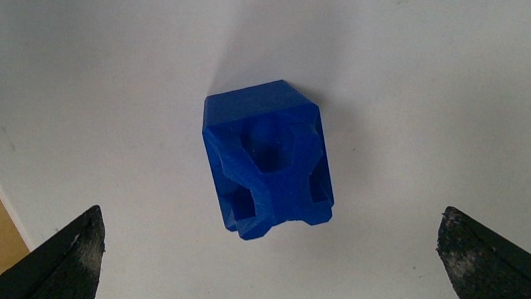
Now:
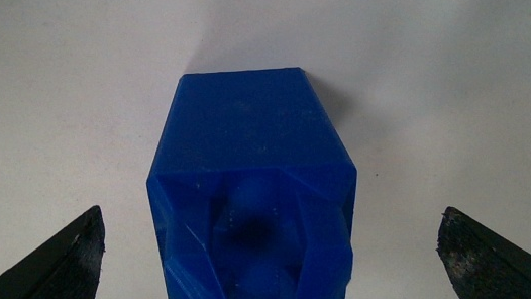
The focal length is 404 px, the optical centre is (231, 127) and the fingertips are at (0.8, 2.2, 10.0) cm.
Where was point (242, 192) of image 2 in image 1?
[257, 131]
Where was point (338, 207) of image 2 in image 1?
[311, 124]
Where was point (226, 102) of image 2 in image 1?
[238, 100]
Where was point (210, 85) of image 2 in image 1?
[226, 97]
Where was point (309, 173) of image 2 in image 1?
[291, 112]
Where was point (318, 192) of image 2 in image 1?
[298, 122]
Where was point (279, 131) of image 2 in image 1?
[272, 103]
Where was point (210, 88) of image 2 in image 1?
[226, 98]
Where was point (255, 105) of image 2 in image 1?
[256, 97]
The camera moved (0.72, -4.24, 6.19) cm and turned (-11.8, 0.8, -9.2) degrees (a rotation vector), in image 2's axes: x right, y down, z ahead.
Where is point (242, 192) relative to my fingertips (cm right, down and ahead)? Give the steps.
Match in image 1: (257, 131)
Lens distortion: small
With the camera's turn undone = (257, 131) rotated by (11.8, -0.8, 9.2) degrees = (258, 51)
Parallax in y = 51 - 192 = -141 px
Pixels from centre = 51 - 127 = -76 px
Depth = (focal length * move down - pixels from centre * move ahead) / parallax = (404 * (-4.24) - (-76) * 6.19) / (-141) = (-1712.96 - (-470.44)) / (-141) = -1242.52 / (-141) = 8.8 cm
Right of the camera = (x - centre x) * depth / focal length = (242 - 231) * 8.8 / 404 = 0.2 cm
Down from the camera = (y - centre y) * depth / focal length = (192 - 127) * 8.8 / 404 = 1.4 cm
From the fingertips = (right, down, depth) - fingertips = (0.2, 1.4, 8.8) - (0.8, 2.2, 10.0) = (-0.6, -0.8, -1.2) cm
Between the fingers? maybe
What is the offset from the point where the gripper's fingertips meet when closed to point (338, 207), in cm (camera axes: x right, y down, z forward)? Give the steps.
Match in image 1: (311, 124)
Lens distortion: small
With the camera's turn undone = (311, 124) rotated by (11.8, -0.8, 9.2) degrees = (313, 53)
Parallax in y = 53 - 207 = -154 px
Pixels from centre = 53 - 127 = -74 px
Depth = (focal length * move down - pixels from centre * move ahead) / parallax = (404 * (-4.24) - (-74) * 6.19) / (-154) = (-1712.96 - (-458.06)) / (-154) = -1254.9 / (-154) = 8.1 cm
Right of the camera = (x - centre x) * depth / focal length = (338 - 231) * 8.1 / 404 = 2.1 cm
Down from the camera = (y - centre y) * depth / focal length = (207 - 127) * 8.1 / 404 = 1.6 cm
From the fingertips = (right, down, depth) - fingertips = (2.1, 1.6, 8.1) - (0.8, 2.2, 10.0) = (1.3, -0.6, -1.9) cm
Between the fingers? maybe
